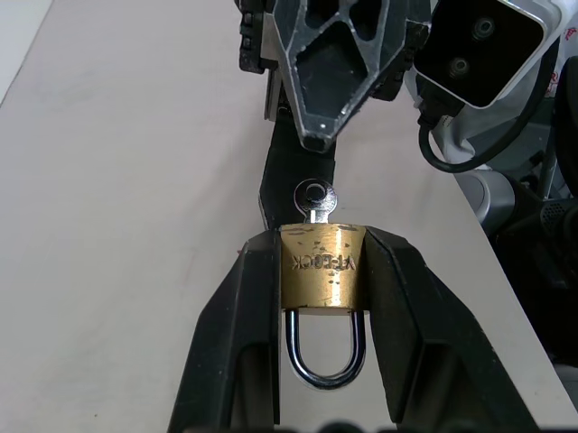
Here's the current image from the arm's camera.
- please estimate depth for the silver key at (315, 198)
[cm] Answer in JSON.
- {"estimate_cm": 11.3}
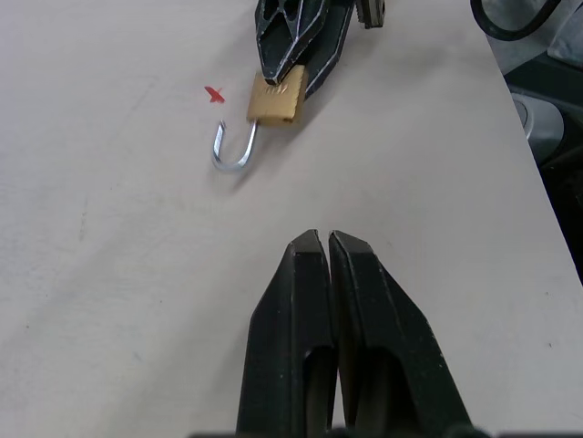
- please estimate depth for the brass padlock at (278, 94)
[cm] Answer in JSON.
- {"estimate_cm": 15.9}
